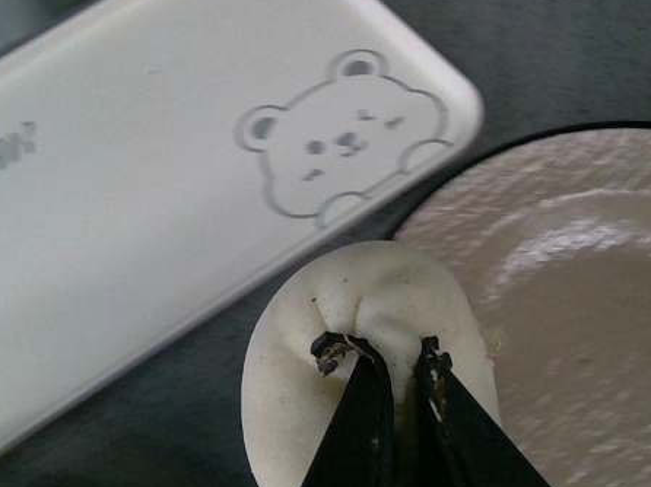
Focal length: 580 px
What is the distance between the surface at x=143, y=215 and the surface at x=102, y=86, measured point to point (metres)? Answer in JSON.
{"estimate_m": 0.128}

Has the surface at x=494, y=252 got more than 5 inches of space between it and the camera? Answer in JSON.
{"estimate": true}

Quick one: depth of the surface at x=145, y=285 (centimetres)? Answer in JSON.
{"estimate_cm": 31.9}

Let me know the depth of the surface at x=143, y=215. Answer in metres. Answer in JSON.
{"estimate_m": 0.352}

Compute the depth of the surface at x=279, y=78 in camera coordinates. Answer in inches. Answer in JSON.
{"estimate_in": 15.0}

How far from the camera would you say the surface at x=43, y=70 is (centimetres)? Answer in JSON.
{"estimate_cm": 43.7}

